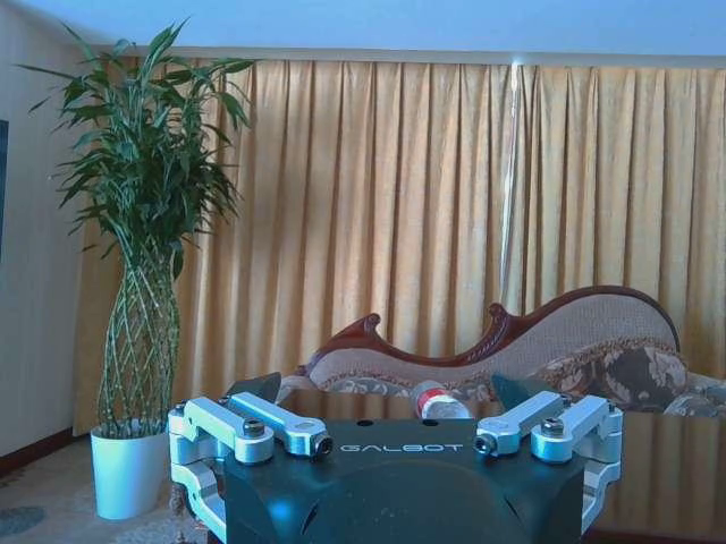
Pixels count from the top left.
What is the distance between the camera and the surface at (x=660, y=229)? It's roughly 2.52 m from the lens.
What is the distance between the camera and the surface at (x=555, y=220)? It's roughly 2.56 m from the lens.
What is the distance between the camera and the surface at (x=562, y=246)? It's roughly 2.59 m from the lens.
What is the distance between the camera and the surface at (x=269, y=31)? It's roughly 2.27 m from the lens.
What is the distance between the camera and the surface at (x=420, y=53)? It's roughly 2.50 m from the lens.
What is the distance between the camera and the surface at (x=258, y=119)? It's roughly 2.65 m from the lens.
